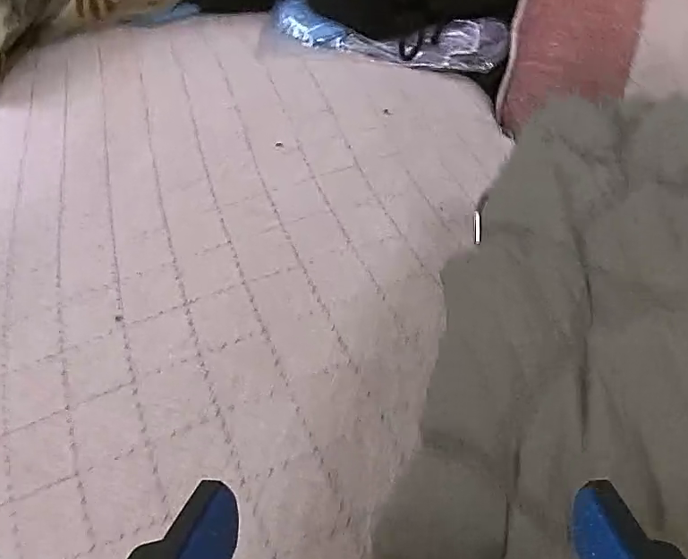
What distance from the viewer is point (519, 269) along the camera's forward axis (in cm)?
20.6

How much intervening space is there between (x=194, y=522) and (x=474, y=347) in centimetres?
12.7

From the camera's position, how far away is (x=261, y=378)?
0.830 feet

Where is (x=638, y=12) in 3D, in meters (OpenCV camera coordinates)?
(0.261, -0.258, 0.418)

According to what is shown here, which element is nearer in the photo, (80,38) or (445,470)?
(445,470)

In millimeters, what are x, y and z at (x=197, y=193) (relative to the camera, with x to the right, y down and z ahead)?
(-96, -57, 350)

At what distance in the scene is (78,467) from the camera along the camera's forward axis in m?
0.209

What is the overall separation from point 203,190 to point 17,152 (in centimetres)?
17.8

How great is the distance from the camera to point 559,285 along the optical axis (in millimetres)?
200

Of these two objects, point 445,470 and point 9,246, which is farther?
point 9,246

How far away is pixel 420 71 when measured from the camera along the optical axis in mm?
504

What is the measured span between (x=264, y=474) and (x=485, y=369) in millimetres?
102

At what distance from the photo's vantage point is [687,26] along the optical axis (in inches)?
15.91

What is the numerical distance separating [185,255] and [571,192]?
20.9cm

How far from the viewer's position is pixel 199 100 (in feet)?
1.411

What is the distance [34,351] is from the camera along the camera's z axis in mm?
250

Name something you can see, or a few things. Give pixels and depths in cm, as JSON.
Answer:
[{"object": "crumpled blue plastic bag", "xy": [312, 22], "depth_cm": 51.0}, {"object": "pale pink quilted mattress", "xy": [124, 300], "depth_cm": 28.1}]
